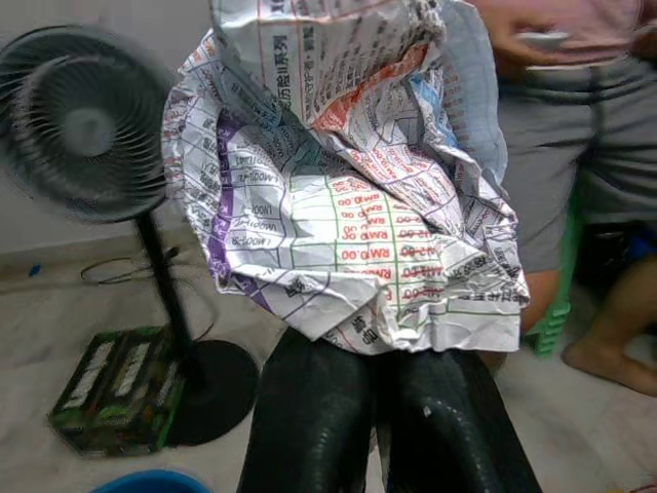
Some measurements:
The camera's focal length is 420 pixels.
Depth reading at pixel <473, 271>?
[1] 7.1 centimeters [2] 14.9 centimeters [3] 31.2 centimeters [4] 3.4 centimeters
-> [1] 7.1 centimeters
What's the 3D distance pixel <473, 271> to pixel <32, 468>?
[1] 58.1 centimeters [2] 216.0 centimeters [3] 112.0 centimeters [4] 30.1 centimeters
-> [3] 112.0 centimeters
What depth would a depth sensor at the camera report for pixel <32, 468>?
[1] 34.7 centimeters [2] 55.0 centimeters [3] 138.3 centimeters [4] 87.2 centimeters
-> [4] 87.2 centimeters
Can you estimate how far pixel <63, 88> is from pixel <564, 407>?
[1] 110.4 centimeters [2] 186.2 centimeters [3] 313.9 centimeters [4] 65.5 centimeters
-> [1] 110.4 centimeters
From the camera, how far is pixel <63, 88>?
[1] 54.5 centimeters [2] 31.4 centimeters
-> [1] 54.5 centimeters
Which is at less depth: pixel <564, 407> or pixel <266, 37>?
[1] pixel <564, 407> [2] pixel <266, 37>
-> [2] pixel <266, 37>
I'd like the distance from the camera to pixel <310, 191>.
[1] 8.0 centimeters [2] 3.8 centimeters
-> [1] 8.0 centimeters
